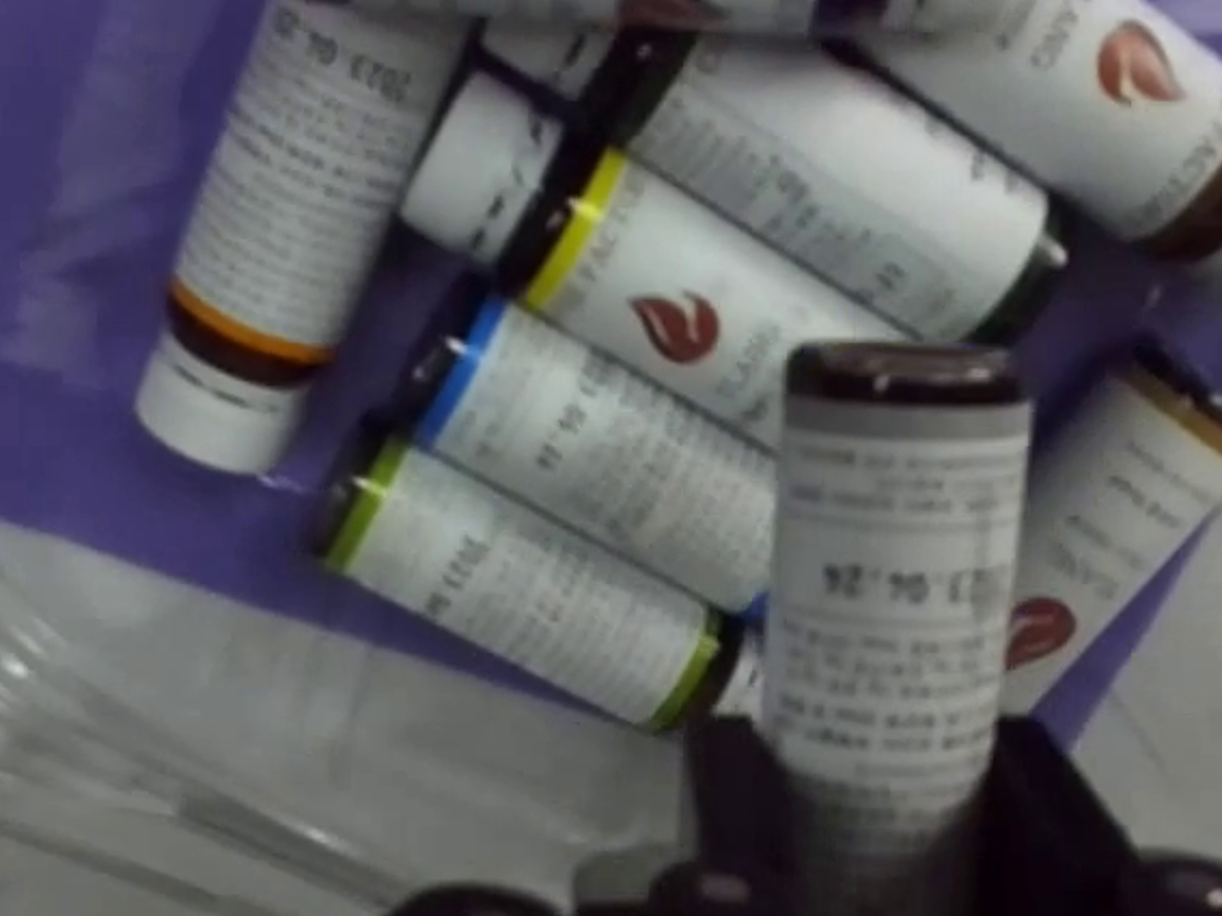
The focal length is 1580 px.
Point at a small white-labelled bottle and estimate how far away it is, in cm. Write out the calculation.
Position in the image: (593, 240)
Edge pixels: (598, 348), (690, 197)
Size in pixels = √((690 - 598)² + (348 - 197)²) = 177 px
Physical size ≈ 2.2 cm
Distance = focal length × physical size / size in pixels = 1580 × 2.2 / 177 = 19.6 cm
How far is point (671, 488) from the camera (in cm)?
21.2
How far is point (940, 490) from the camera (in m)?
0.142
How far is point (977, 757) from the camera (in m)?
0.154
